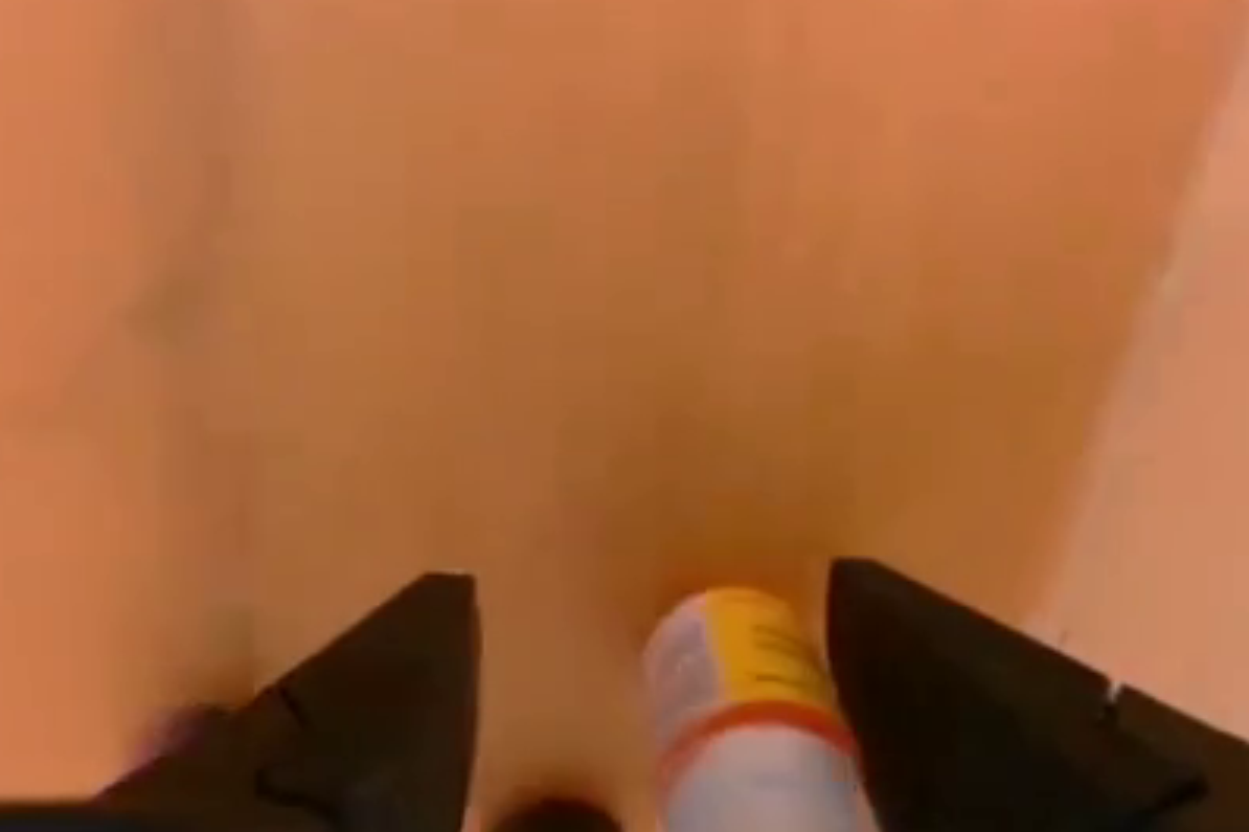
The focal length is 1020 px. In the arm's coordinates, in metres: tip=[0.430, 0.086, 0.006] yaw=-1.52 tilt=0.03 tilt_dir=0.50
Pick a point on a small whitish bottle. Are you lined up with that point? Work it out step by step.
Small whitish bottle: pixel (751, 748)
Spot straight below the gripper: (658, 594)
Offset right in the image ≈ 0.005 m
Offset up in the image ≈ 0.004 m
Image right, in the arm's axes = (cos(yaw), sin(yaw)) = (cos(-1.52), sin(-1.52)) = (0.051, -0.999)
Image up, in the arm's axes = (-sin(yaw), cos(yaw)) = (0.999, 0.051)
Move = offset right * image right + offset up * image up = 0.005 * (0.051, -0.999) + 0.004 * (0.999, 0.051) = (0.004, -0.005) m
Target = tip + move = (0.430, 0.086) + (0.004, -0.005) = (0.434, 0.081) m
Length of the move = sqrt(0.004^2 + (-0.005)^2) = 0.006 m
Lined up (within 0.02 m)? 0.006 < 0.02, so yes
